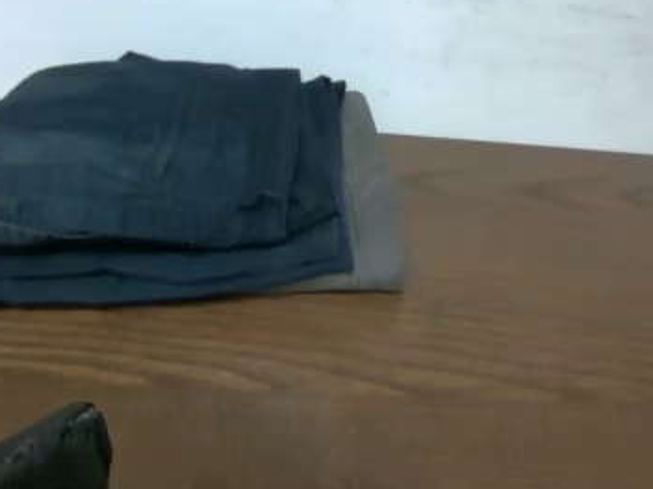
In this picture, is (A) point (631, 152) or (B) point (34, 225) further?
(A) point (631, 152)

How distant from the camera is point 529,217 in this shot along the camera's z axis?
19.10 inches

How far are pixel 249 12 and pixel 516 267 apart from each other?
329mm

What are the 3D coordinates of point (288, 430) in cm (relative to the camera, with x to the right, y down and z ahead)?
(-1.8, 9.1, 30.4)

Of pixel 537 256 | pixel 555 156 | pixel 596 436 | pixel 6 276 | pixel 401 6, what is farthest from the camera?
pixel 555 156

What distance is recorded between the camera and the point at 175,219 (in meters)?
0.382

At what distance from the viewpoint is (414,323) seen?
373 mm

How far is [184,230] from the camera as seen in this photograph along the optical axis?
379mm

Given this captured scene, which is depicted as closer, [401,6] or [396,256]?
[396,256]

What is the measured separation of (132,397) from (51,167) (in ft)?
0.522

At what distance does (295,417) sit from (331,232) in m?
0.132

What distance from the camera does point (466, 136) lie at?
0.595 meters

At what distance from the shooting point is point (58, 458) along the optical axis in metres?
0.087

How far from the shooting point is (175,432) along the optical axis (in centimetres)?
30.2

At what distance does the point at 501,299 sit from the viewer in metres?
0.395

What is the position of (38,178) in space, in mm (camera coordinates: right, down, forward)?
(-170, -40, 377)

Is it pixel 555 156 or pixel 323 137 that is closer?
pixel 323 137

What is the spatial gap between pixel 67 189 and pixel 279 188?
0.130m

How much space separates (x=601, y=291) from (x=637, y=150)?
26.3 cm

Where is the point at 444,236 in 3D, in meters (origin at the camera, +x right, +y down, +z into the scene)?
(0.091, -0.006, 0.456)

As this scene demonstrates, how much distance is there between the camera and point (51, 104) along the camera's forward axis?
1.486ft

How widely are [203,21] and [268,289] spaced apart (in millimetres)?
291

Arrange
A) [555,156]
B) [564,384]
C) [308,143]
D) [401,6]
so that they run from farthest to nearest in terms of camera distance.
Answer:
[555,156] > [401,6] > [308,143] > [564,384]
